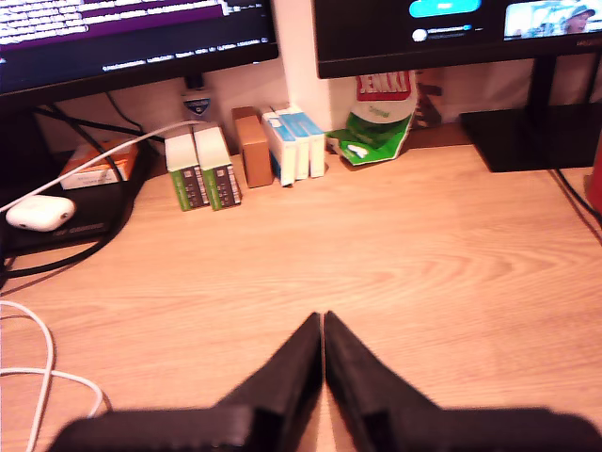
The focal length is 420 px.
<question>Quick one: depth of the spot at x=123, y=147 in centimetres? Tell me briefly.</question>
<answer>Looks like 50.7 cm.</answer>
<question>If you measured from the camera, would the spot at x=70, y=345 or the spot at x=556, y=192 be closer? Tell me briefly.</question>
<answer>Looks like the spot at x=70, y=345.</answer>
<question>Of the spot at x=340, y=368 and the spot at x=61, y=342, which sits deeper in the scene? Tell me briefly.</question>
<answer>Looks like the spot at x=61, y=342.</answer>
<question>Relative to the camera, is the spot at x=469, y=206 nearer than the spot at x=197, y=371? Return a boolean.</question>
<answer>False</answer>
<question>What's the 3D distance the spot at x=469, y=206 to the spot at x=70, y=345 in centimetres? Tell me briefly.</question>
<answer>About 36.7 cm apart.</answer>
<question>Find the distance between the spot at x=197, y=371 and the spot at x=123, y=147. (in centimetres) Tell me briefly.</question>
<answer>Roughly 33.0 cm.</answer>
